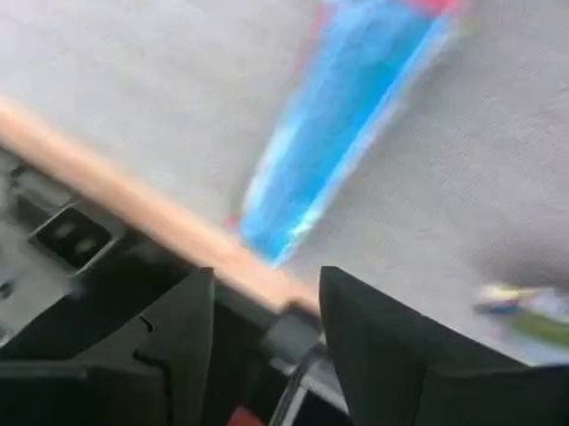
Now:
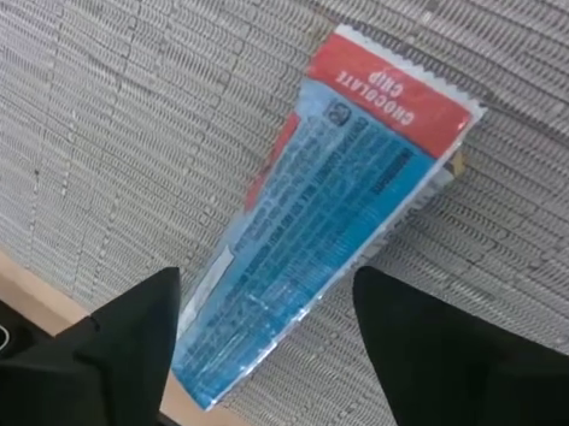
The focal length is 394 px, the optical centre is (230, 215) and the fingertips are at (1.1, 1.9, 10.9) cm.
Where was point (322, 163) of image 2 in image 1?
[345, 41]
